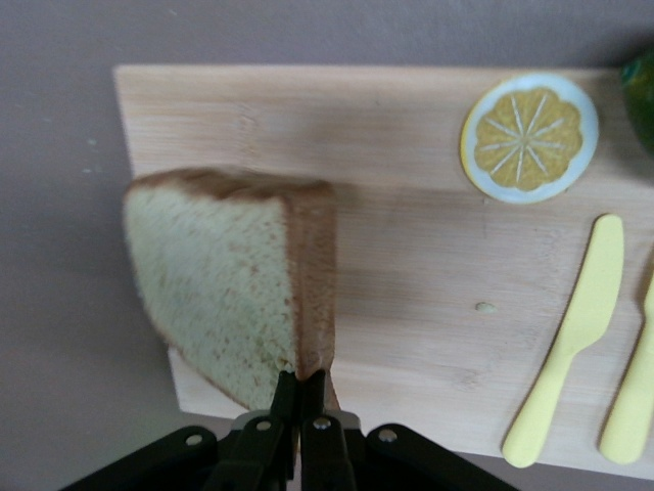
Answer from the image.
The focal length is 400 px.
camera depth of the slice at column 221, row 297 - 16.3 cm
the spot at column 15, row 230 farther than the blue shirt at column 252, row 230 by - Can't see any blue shirt
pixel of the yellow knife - column 566, row 347
